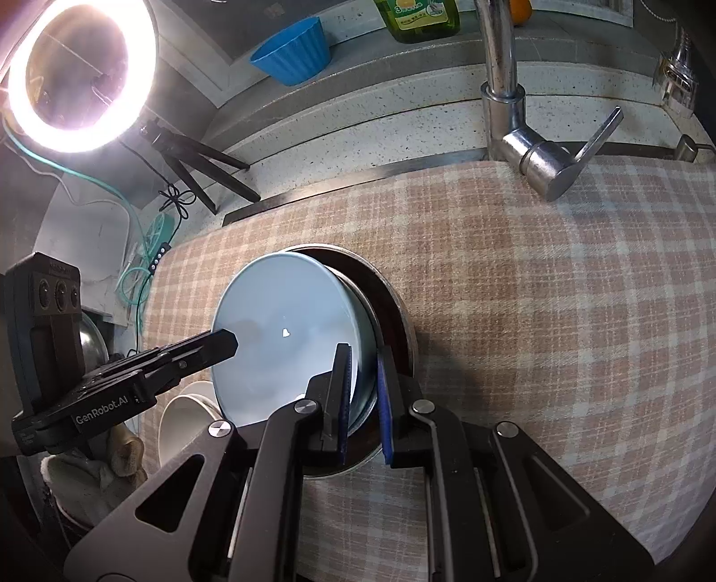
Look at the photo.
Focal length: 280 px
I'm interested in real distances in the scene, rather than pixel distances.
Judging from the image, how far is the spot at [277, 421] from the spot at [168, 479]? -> approx. 0.037 m
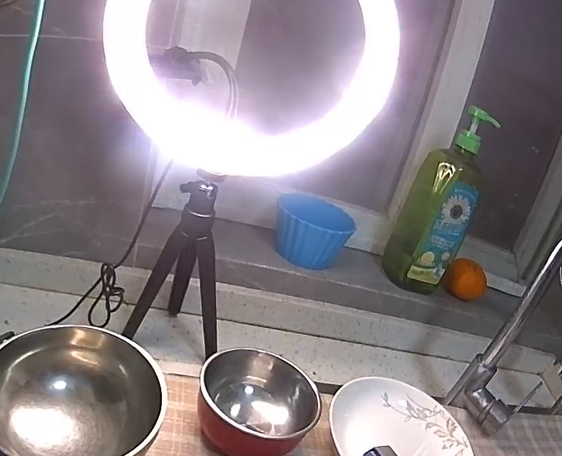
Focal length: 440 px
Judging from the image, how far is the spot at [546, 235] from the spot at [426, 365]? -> approx. 0.435 m
